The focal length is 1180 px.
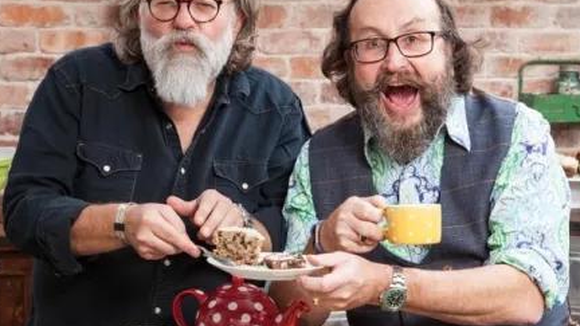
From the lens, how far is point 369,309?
2.43m

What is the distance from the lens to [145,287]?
8.36ft

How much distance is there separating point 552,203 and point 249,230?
62 cm

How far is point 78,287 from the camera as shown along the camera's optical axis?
2550mm

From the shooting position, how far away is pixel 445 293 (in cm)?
222

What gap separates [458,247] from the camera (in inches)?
93.8

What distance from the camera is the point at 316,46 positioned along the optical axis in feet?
15.2

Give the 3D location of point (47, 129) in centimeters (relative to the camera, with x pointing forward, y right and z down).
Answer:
(255, -52, -7)

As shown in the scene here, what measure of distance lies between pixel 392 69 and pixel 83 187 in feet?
2.37

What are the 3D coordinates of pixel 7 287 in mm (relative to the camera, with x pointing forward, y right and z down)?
(3861, -923, 408)

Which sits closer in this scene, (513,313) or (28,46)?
(513,313)

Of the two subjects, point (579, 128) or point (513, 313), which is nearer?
point (513, 313)

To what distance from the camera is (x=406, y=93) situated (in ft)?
8.08

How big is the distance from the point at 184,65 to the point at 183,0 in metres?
0.14

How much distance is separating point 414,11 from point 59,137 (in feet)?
2.63

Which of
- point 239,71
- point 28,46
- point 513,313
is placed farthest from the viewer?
point 28,46

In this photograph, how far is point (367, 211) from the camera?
2256mm

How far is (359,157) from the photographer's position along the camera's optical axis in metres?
2.53

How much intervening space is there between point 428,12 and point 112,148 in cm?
74

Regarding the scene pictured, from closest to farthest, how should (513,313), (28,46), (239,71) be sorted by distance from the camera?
(513,313), (239,71), (28,46)

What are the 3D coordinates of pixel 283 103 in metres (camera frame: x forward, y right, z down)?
(2.73, -0.01, -0.14)

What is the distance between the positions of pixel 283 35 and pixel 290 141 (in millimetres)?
1963
